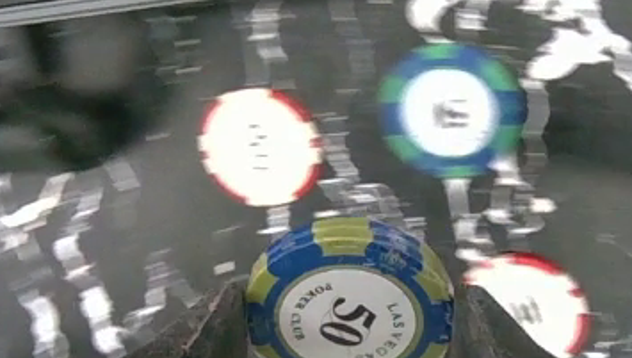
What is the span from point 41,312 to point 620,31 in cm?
26.3

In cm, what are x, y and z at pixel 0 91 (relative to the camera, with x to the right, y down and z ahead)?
(-9.6, -2.6, 24.7)

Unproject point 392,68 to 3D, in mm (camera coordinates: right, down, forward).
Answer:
(23, -33, 230)

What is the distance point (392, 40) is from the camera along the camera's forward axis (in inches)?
8.93

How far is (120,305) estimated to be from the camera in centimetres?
31.7

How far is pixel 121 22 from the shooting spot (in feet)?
0.88

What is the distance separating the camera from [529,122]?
21.6 centimetres

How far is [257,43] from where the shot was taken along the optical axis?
248mm

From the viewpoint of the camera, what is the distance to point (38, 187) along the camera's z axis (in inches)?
12.40

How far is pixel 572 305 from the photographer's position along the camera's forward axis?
0.23m

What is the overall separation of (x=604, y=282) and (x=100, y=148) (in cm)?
17.4

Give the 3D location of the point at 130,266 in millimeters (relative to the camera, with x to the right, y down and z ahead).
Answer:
(-71, 34, 307)

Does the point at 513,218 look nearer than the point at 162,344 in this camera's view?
No

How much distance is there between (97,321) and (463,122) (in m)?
0.18

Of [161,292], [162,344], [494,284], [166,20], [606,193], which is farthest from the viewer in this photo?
[161,292]

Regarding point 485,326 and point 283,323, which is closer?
point 485,326

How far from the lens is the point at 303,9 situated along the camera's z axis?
0.777ft

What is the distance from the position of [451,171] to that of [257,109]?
0.07m

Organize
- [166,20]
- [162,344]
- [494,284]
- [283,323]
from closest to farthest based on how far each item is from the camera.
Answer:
[162,344], [283,323], [494,284], [166,20]

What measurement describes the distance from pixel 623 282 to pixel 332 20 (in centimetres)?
11.6

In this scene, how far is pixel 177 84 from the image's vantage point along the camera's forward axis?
0.877 feet

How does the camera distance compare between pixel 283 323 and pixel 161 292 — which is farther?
pixel 161 292
